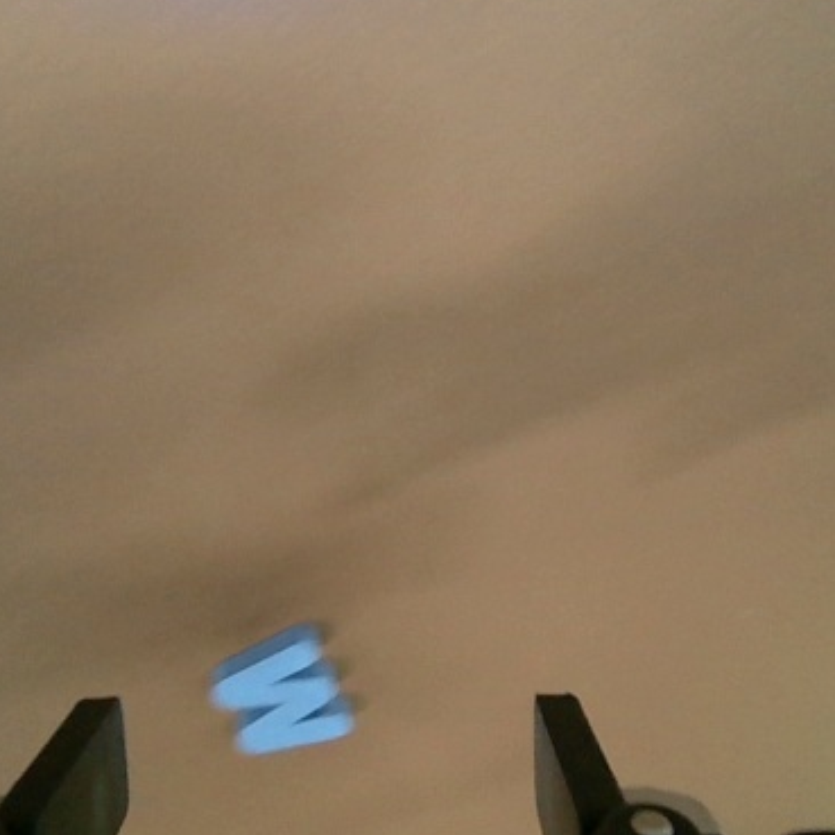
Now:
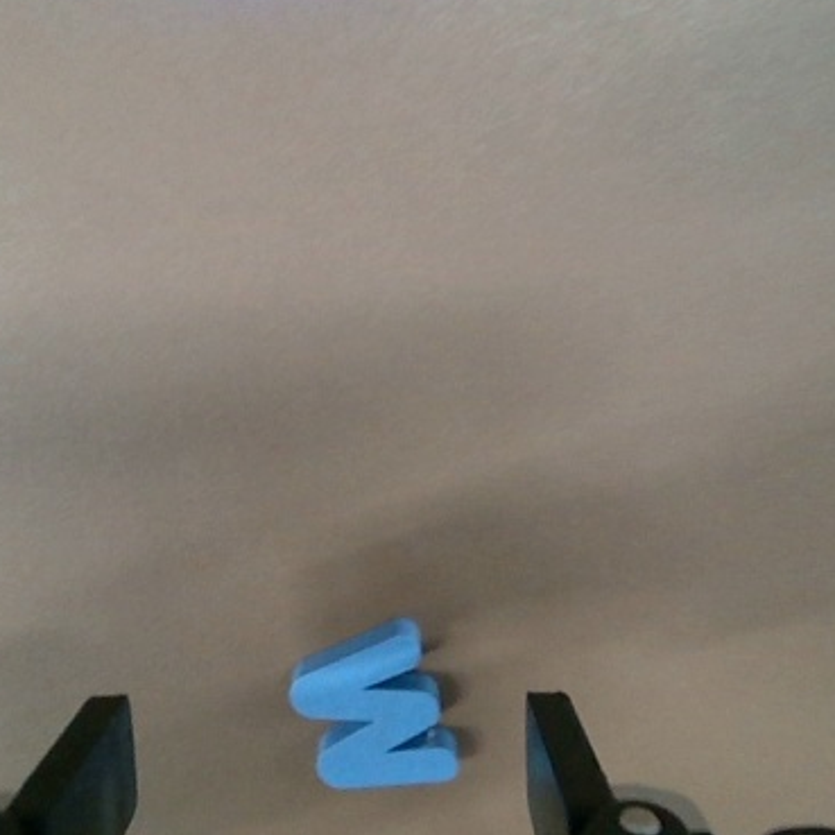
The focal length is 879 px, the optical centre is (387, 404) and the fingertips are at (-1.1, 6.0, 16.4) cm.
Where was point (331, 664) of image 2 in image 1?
[248, 667]
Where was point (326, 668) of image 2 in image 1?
[244, 671]
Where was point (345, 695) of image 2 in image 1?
[260, 689]
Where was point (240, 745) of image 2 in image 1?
[171, 733]
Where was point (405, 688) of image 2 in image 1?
[310, 676]
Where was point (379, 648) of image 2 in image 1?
[285, 651]
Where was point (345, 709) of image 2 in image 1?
[259, 698]
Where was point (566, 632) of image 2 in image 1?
[430, 615]
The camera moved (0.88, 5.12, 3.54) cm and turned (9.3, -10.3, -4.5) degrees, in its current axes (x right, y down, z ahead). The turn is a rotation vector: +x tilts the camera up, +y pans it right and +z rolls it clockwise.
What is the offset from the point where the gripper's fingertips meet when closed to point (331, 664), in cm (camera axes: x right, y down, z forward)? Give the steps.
In image 1: (248, 667)
Lens distortion: small
Corrected for the turn = (248, 667) rotated by (-9.3, 10.3, 4.5) degrees = (377, 820)
Disparity in y = 820 − 664 = 156 px
Pixels from centre = 820 − 404 = 416 px
Depth = (focal length × move down − pixels from centre × move ahead) ÷ disparity = (879 × 5.12 − 416 × 3.54) ÷ 156 = (4500.48 − 1472.64) ÷ 156 = 3027.84 ÷ 156 = 19.4 cm
Right of the camera = (x − centre x) × depth ÷ focal length = (331 − 387) × 19.4 ÷ 879 = -1.2 cm
Down from the camera = (y − centre y) × depth ÷ focal length = (664 − 404) × 19.4 ÷ 879 = 5.7 cm
From the fingertips = (right, down, depth) − fingertips = (-1.2, 5.7, 19.4) − (-1.1, 6.0, 16.4) = (-0.1, -0.3, 3.0) cm
Would the fingertips close on that exact spot? no
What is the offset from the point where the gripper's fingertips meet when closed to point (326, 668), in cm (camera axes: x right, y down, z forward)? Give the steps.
In image 1: (244, 671)
Lens distortion: small
Corrected for the turn = (244, 671) rotated by (-9.3, 10.3, 4.5) degrees = (372, 824)
Disparity in y = 824 − 668 = 156 px
Pixels from centre = 824 − 404 = 420 px
Depth = (focal length × move down − pixels from centre × move ahead) ÷ disparity = (879 × 5.12 − 420 × 3.54) ÷ 156 = (4500.48 − 1486.8) ÷ 156 = 3013.68 ÷ 156 = 19.3 cm
Right of the camera = (x − centre x) × depth ÷ focal length = (326 − 387) × 19.3 ÷ 879 = -1.3 cm
Down from the camera = (y − centre y) × depth ÷ focal length = (668 − 404) × 19.3 ÷ 879 = 5.8 cm
From the fingertips = (right, down, depth) − fingertips = (-1.3, 5.8, 19.3) − (-1.1, 6.0, 16.4) = (-0.2, -0.2, 2.9) cm
Would the fingertips close on that exact spot? no
